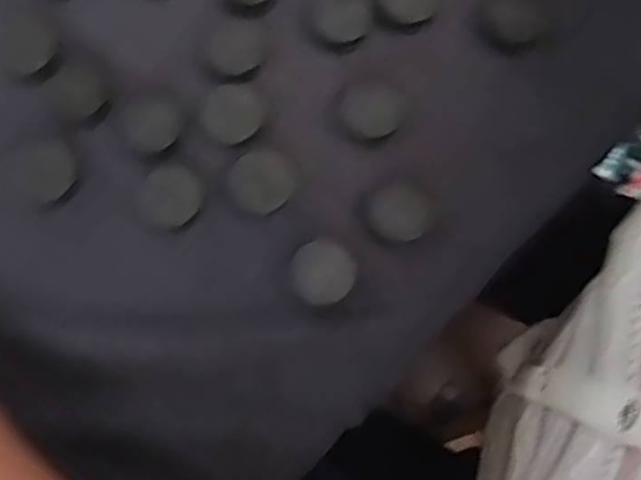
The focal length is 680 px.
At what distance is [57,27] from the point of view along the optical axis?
14.82 inches

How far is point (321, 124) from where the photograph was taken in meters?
0.37

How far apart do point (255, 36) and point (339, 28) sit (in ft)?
0.16

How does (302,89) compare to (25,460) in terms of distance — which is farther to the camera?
(302,89)

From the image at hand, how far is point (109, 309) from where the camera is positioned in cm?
35.2

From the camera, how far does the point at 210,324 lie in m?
0.36

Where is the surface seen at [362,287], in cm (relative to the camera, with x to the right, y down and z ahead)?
(2.0, 2.4, 36.1)

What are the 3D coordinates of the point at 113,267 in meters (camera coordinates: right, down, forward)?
(-0.111, 0.014, 0.354)

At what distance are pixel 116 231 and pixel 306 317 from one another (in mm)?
110

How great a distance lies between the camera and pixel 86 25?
378 mm

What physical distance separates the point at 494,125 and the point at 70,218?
0.769ft

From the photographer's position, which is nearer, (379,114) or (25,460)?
(25,460)

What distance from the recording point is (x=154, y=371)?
1.146 ft

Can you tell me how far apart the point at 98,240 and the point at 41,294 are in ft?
0.13

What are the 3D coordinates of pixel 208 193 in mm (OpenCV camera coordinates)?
(-61, -26, 361)

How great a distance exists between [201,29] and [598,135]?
225mm

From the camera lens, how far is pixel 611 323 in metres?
0.31

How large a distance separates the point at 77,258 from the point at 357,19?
20.5cm

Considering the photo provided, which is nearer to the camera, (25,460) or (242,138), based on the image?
(25,460)

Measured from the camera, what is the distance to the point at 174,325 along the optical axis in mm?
355

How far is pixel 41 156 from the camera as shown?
36.0cm
